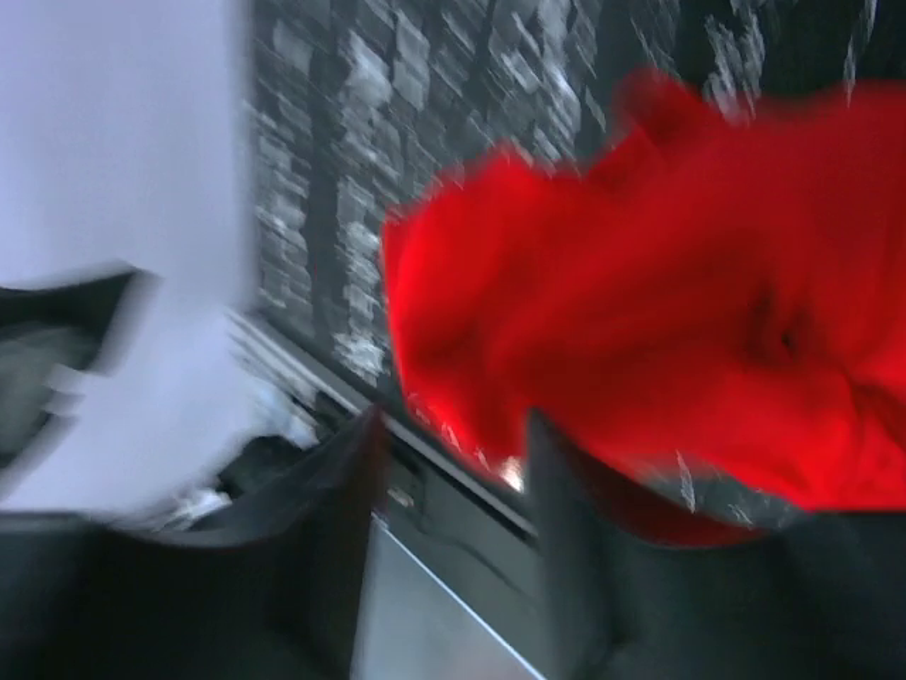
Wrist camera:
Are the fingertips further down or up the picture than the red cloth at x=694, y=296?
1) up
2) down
2
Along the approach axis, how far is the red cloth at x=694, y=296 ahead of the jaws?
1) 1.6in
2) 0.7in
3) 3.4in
3
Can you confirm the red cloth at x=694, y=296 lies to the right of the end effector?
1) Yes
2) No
1
